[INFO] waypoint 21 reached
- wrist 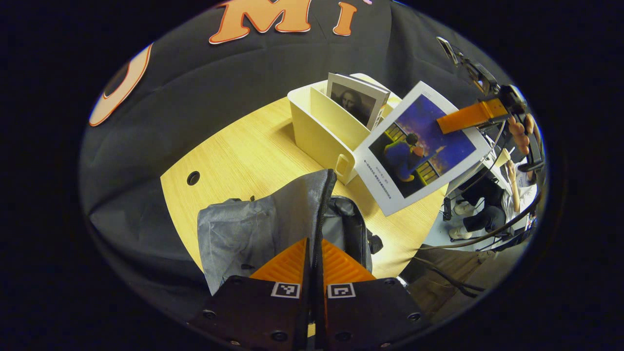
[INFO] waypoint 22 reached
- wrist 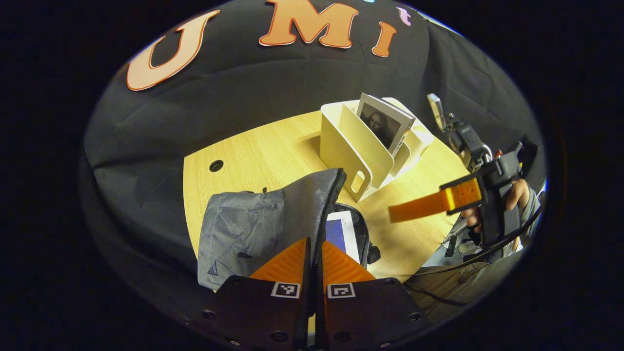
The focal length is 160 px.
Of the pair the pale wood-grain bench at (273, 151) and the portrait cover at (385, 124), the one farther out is the pale wood-grain bench.
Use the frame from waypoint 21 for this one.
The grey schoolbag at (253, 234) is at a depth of 30.2cm.
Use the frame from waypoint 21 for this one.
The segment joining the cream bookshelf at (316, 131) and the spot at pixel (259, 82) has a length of 36.3cm.
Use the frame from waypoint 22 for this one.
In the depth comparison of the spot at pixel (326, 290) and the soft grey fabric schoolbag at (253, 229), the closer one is the spot at pixel (326, 290).
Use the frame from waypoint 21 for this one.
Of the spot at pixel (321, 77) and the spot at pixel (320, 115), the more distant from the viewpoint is the spot at pixel (321, 77).
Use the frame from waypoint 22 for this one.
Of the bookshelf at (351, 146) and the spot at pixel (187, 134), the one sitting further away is the spot at pixel (187, 134).
